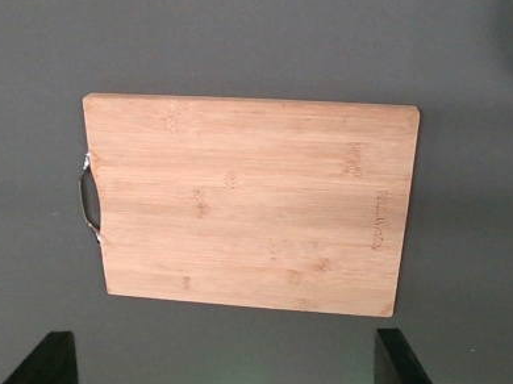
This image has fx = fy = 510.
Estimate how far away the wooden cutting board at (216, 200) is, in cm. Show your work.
Physical size ≈ 32.4 cm
Opposite edges: (99, 194), (406, 212)
Apparent size = √((406 − 99)² + (212 − 194)²) = 308 px
Depth = focal length × physical size ÷ apparent size = 510 × 32.4 ÷ 308 = 53.6 cm
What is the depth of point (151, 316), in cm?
61.5
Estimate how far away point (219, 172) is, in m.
0.524
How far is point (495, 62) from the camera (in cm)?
46.4
